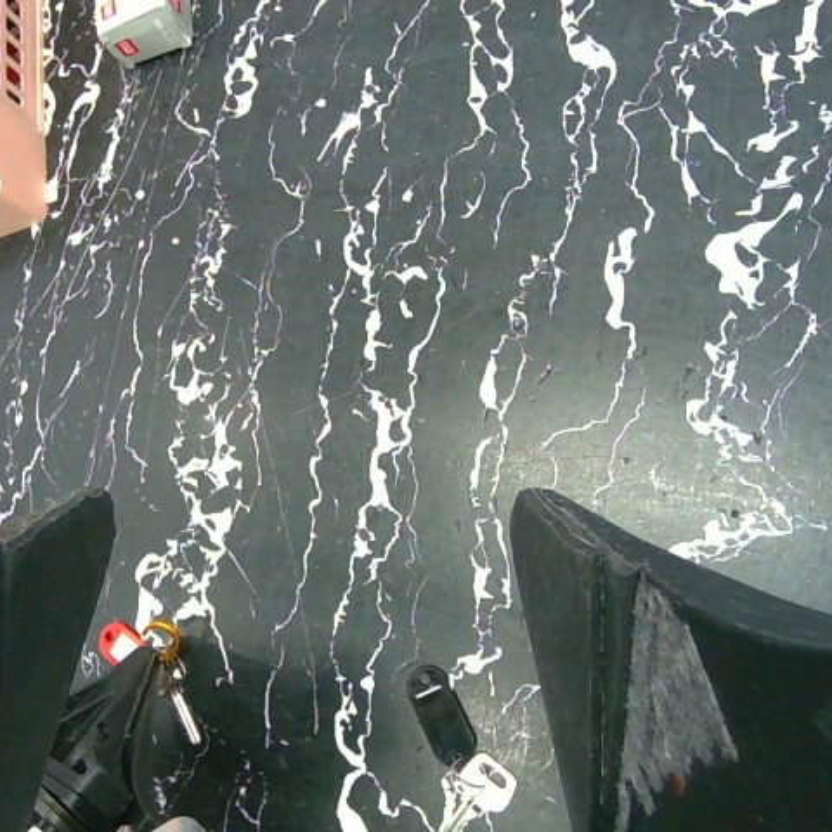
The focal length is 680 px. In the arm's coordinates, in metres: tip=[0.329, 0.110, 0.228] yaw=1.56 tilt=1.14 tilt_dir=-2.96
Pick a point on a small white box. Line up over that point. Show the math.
Small white box: at (141, 30)
Going straight down, the gripper lands at: (482, 539)
Offset right in the picture: about -0.201 m
Offset up in the picture: about 0.336 m
Picture right, in the arm's axes = (cos(yaw), sin(yaw)) = (cos(1.56), sin(1.56)) = (0.011, 1.000)
Picture up, in the arm's axes = (-sin(yaw), cos(yaw)) = (-1.000, 0.011)
Move = offset right * picture right + offset up * picture up = -0.201 * (0.011, 1.000) + 0.336 * (-1.000, 0.011) = (-0.338, -0.197) m
Target = tip + move = (0.329, 0.110) + (-0.338, -0.197) = (-0.009, -0.087) m
Distance to move = sqrt((-0.338)^2 + (-0.197)^2) = 0.391 m
Lined up to begin with (within 0.02 m)? 0.391 >= 0.02, so no
